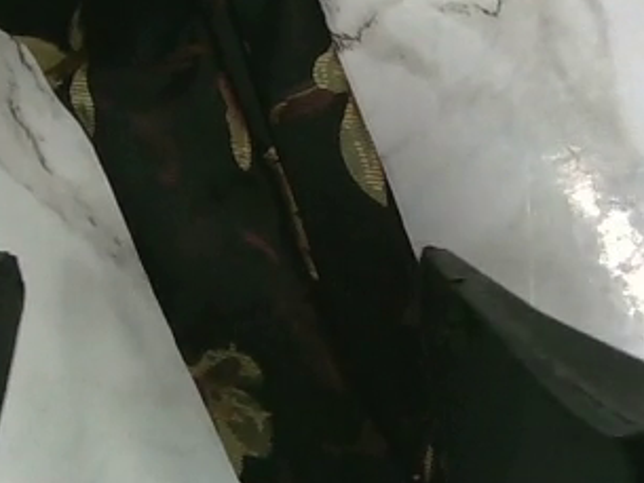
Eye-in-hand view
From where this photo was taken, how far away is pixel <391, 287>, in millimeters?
165 mm

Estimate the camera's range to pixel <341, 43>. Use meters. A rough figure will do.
0.16 m

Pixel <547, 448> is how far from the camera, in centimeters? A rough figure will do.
9 cm

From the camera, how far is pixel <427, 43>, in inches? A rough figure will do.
6 in

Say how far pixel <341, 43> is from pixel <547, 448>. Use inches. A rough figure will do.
4 in

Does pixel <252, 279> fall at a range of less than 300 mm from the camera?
Yes

